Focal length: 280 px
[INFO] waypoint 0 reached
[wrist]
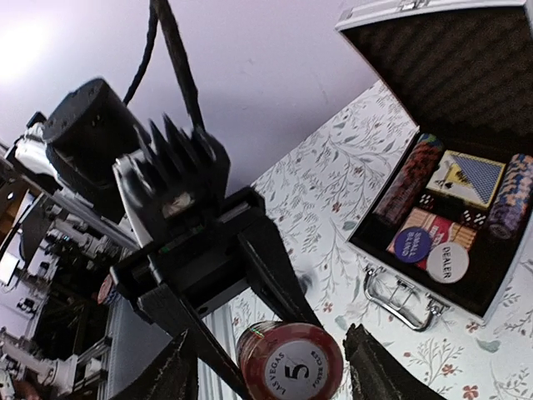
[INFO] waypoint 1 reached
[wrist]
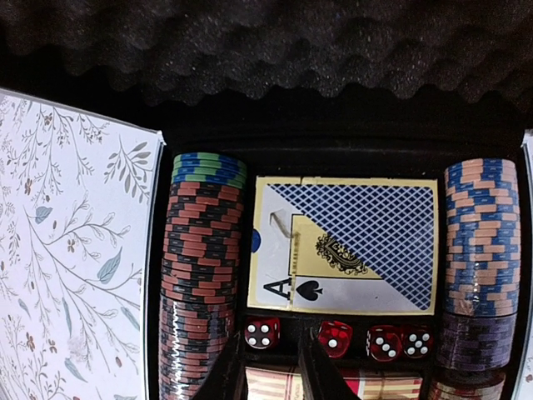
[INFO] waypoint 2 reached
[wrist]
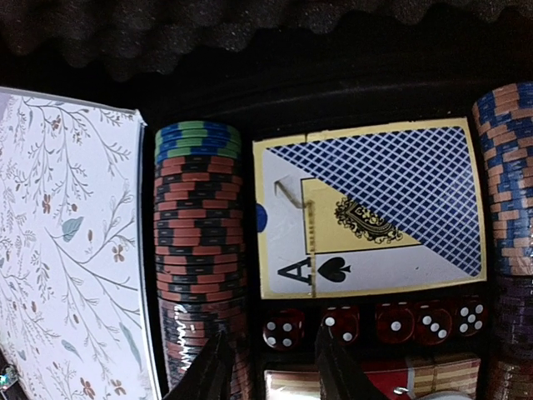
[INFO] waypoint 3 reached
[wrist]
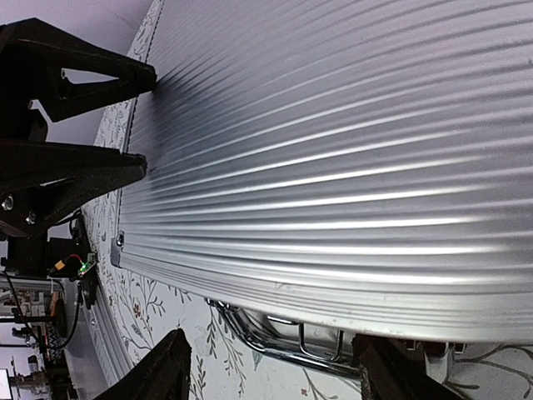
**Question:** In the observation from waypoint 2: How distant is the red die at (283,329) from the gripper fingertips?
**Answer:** 1.5 centimeters.

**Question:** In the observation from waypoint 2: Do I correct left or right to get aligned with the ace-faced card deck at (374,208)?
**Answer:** Right.

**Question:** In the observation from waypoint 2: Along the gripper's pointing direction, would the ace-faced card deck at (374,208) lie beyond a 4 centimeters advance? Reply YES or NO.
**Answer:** NO.

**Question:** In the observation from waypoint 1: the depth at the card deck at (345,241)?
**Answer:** 12.5 centimeters.

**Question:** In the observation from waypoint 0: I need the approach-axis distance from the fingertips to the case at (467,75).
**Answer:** 18.9 centimeters.

